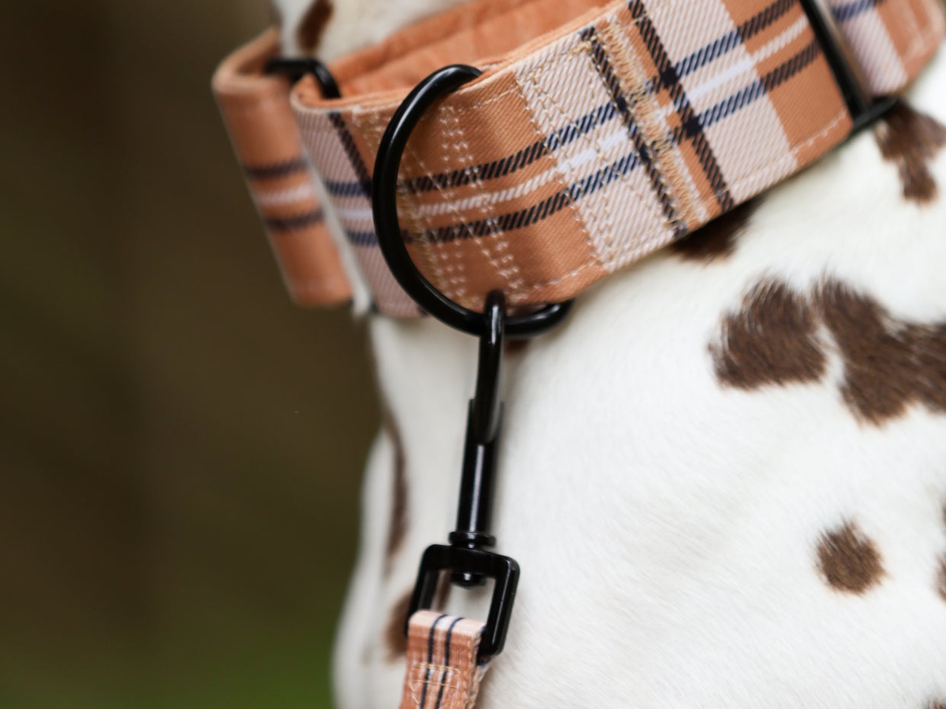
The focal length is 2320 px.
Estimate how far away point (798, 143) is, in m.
0.474
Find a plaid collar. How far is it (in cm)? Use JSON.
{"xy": [603, 96], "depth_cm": 46.0}
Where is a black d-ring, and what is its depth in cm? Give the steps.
Pixel: (392, 223)
Edges: (402, 101), (471, 335)
Size in pixels = sqrt((471 - 402)^2 + (335 - 101)^2) = 244 px
True size: about 4.9 cm
Distance from the camera = focal length * true size / size in pixels = 2320 * 4.9 / 244 = 46.6 cm
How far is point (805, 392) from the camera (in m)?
0.463
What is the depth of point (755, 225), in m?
0.477
